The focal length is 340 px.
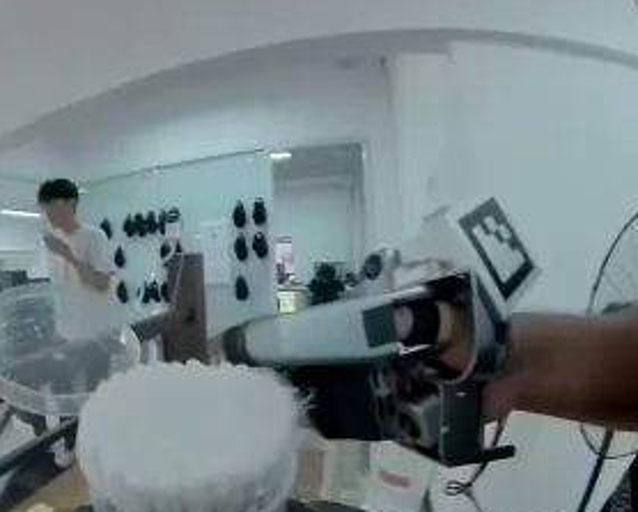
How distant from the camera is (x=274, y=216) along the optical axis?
3.568m

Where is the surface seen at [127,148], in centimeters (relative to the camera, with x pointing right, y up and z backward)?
(-202.1, 131.3, -351.3)

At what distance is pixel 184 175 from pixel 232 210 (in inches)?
26.53

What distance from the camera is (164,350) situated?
130.8 cm

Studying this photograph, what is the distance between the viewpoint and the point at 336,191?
278.64 inches

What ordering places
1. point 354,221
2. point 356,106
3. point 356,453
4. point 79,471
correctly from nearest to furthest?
point 79,471
point 356,453
point 356,106
point 354,221

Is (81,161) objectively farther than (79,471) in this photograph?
Yes

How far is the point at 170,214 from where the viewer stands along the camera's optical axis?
3.551 m

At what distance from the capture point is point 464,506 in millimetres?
1430

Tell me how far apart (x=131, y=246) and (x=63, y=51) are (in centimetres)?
242.4

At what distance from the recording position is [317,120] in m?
3.449

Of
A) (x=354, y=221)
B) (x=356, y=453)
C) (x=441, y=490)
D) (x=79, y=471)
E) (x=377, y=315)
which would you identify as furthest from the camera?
(x=354, y=221)

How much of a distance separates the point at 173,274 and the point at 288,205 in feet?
18.877

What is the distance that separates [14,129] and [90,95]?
63.9 cm

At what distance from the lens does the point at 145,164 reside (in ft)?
11.590

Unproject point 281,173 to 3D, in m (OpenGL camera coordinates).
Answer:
(-0.657, 1.551, -6.689)

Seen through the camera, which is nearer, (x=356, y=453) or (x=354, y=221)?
(x=356, y=453)

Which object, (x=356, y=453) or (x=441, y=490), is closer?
(x=441, y=490)

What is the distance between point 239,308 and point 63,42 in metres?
2.751

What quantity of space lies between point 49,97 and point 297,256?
581.6 centimetres

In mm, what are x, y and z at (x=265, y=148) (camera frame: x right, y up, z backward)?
(-485, 1069, -3474)

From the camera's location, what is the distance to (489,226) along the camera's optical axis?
21.7 centimetres

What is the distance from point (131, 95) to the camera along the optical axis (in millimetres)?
1653
